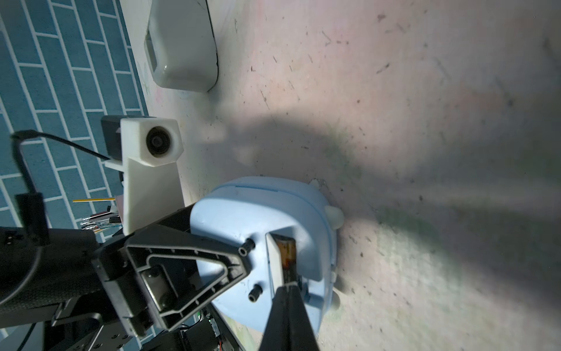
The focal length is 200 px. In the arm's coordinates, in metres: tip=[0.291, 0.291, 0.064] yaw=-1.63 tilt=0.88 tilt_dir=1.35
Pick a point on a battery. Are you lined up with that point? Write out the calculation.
Battery: at (290, 258)
Where the gripper would land, going straight down: (307, 277)
Gap right in the image: about -0.007 m
Gap up in the image: about 0.012 m
Image right, in the arm's axes = (cos(yaw), sin(yaw)) = (cos(-1.63), sin(-1.63)) = (-0.059, -0.998)
Image up, in the arm's axes = (-sin(yaw), cos(yaw)) = (0.998, -0.059)
Move = gap right * image right + gap up * image up = -0.007 * (-0.059, -0.998) + 0.012 * (0.998, -0.059) = (0.012, 0.006) m
Target = tip + move = (0.291, 0.291) + (0.012, 0.006) = (0.303, 0.297) m
Length of the move = sqrt(0.012^2 + 0.006^2) = 0.013 m
Lined up (within 0.02 m)? 0.013 < 0.02, so yes
